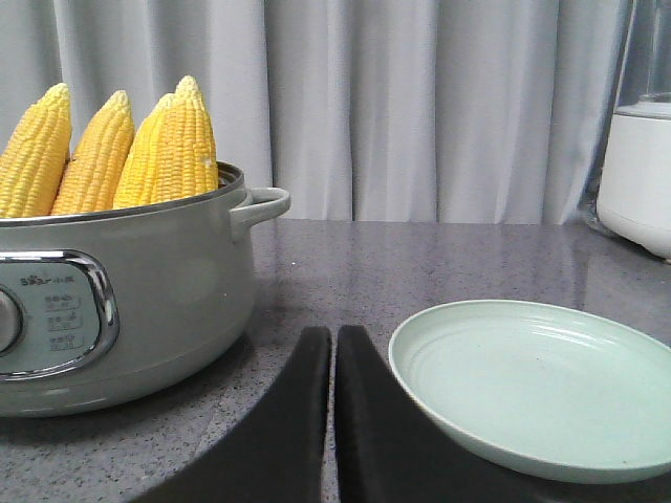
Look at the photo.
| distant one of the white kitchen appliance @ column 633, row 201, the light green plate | white kitchen appliance |
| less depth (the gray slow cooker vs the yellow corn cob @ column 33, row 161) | gray slow cooker |
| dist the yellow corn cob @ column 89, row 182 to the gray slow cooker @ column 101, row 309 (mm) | 175 |
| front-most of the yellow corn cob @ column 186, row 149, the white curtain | yellow corn cob |
